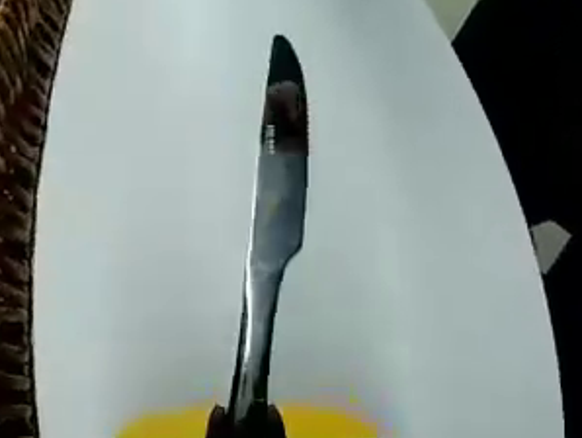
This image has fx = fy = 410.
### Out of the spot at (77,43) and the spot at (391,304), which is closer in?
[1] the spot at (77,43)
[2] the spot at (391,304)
[2] the spot at (391,304)

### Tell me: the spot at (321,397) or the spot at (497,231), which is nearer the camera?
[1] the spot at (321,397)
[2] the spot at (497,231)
[1] the spot at (321,397)

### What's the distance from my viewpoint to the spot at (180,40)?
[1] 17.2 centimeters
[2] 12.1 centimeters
[1] 17.2 centimeters

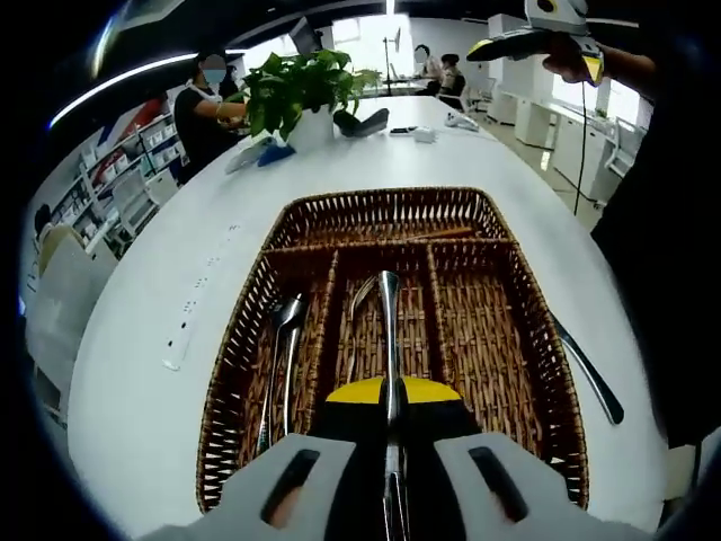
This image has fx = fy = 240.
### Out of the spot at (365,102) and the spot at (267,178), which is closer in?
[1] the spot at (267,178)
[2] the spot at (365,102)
[1] the spot at (267,178)

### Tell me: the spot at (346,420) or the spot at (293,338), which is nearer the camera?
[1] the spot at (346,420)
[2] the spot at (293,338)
[1] the spot at (346,420)

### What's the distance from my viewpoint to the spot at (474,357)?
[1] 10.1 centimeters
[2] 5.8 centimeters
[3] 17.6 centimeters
[3] 17.6 centimeters

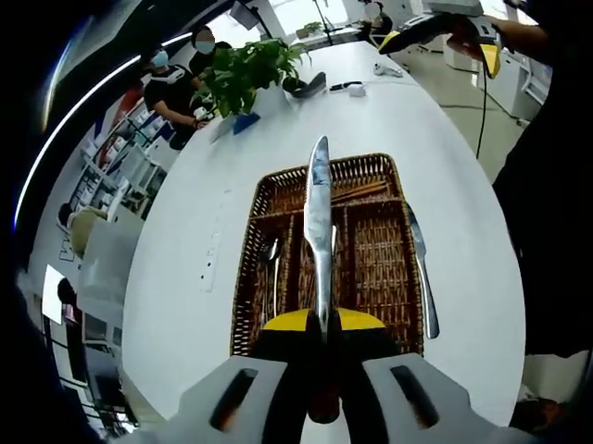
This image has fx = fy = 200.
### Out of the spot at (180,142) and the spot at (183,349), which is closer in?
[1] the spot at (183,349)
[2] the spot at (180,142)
[1] the spot at (183,349)

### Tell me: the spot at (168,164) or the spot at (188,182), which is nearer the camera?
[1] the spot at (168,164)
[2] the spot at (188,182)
[2] the spot at (188,182)

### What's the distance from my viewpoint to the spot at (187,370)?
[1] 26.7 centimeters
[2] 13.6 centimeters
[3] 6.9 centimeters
[1] 26.7 centimeters

